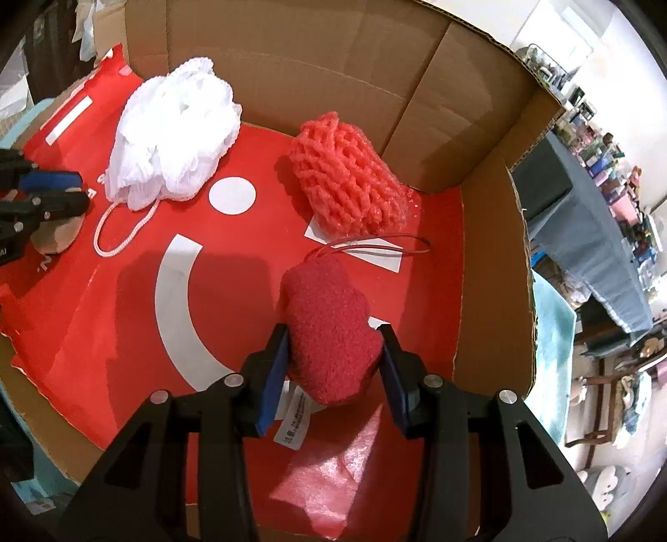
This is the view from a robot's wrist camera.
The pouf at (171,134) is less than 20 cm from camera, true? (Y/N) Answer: Y
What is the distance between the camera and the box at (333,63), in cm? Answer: Its depth is about 12.9 cm.
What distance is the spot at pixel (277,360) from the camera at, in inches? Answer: It's roughly 3.5 in from the lens.
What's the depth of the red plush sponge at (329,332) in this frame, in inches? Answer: The red plush sponge at (329,332) sits about 4.0 in away.
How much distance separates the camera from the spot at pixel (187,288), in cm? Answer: It's roughly 12.2 cm from the lens.
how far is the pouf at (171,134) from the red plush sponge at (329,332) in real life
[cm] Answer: About 12.5 cm, straight-line.
